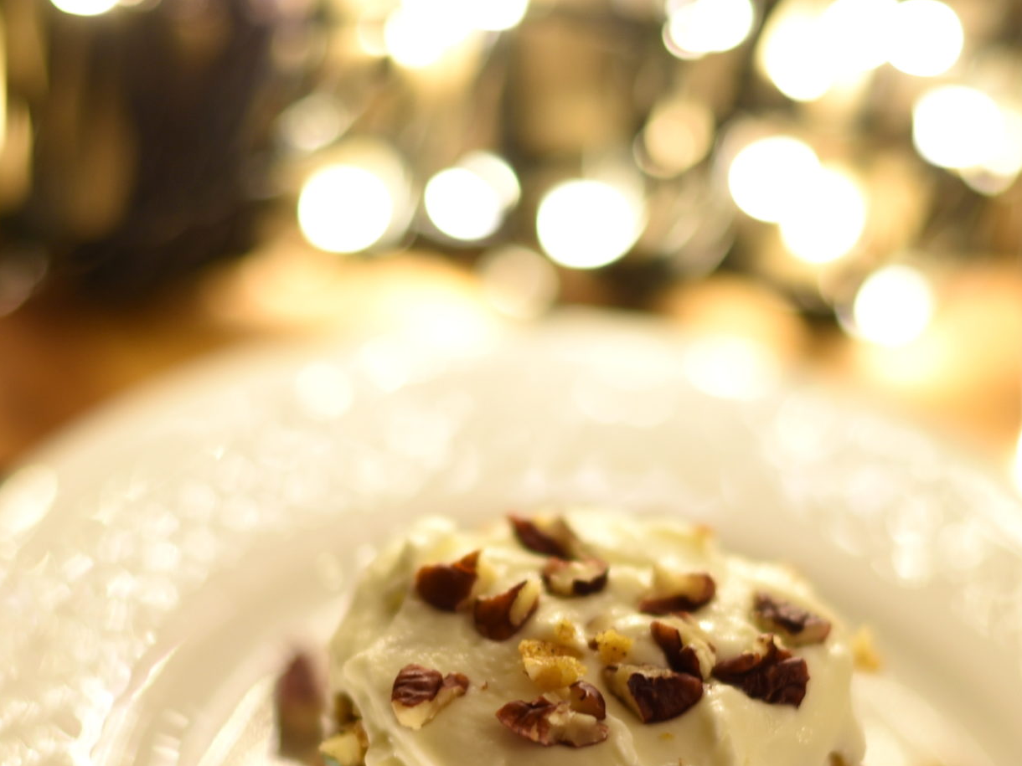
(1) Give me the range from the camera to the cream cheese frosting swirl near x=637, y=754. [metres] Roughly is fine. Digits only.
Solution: 0.28
